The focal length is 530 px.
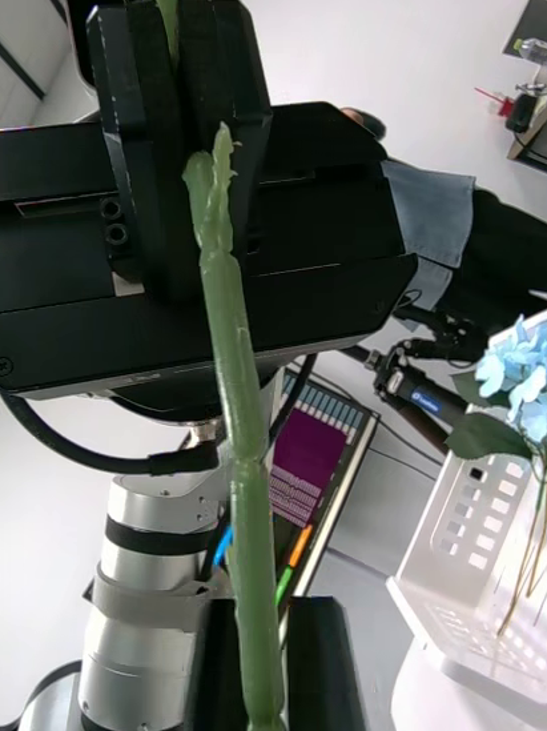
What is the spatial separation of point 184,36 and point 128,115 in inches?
0.63

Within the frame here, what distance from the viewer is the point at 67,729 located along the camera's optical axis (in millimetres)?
303

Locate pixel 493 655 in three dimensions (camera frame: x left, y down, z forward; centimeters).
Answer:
(-20.8, 27.5, 50.1)

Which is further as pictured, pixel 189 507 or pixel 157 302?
pixel 189 507

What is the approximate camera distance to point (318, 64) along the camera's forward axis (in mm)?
2453

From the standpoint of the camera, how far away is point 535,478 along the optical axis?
2.060 feet

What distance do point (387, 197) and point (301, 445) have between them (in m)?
1.934

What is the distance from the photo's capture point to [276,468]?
1965mm

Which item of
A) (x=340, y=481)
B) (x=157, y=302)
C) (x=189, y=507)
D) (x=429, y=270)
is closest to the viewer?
(x=157, y=302)

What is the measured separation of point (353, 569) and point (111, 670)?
6.591 feet

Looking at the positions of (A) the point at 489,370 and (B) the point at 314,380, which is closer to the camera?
(A) the point at 489,370

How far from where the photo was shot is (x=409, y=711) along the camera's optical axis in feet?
2.453

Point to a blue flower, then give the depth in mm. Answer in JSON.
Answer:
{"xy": [541, 372], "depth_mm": 498}

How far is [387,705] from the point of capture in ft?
7.049

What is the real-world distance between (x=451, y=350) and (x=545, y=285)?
19.07 inches

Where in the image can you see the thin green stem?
(237, 432)

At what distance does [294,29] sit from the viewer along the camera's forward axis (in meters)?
2.487

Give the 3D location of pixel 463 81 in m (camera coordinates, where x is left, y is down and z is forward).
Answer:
(-0.876, -1.306, 2.377)

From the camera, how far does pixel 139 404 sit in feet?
0.557
